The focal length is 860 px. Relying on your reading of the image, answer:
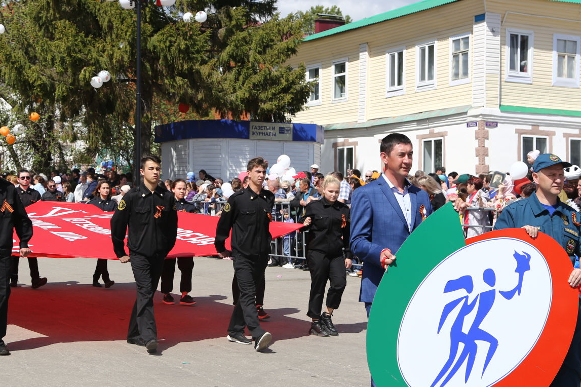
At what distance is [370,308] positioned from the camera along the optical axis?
20.2ft

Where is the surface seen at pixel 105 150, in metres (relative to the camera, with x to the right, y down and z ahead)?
(-8.22, -1.93, 37.73)

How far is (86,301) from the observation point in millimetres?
13067

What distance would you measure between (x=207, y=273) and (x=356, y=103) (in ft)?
61.9

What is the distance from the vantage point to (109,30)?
2882 centimetres

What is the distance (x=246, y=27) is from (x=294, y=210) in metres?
15.1

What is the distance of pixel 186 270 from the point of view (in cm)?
1333

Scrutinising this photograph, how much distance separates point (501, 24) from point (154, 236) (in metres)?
22.4

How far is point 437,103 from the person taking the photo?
102ft

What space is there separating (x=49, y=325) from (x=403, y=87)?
932 inches

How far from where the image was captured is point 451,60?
30.3 m

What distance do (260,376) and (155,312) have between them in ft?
15.0

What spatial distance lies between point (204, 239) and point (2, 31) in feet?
64.0

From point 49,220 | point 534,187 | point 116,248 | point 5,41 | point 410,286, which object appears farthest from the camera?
point 5,41

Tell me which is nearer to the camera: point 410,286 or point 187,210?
point 410,286

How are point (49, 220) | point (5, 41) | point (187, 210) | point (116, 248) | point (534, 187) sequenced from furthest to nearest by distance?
point (5, 41) > point (187, 210) > point (49, 220) > point (116, 248) > point (534, 187)

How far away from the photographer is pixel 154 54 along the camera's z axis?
93.2 ft

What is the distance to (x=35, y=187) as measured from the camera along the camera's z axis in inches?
797

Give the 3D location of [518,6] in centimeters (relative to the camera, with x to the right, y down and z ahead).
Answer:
(766, -628, 2938)

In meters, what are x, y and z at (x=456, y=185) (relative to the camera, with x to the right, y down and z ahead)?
(3.63, -0.19, 19.10)

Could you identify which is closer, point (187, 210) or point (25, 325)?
point (25, 325)

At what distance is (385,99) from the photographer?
33654mm
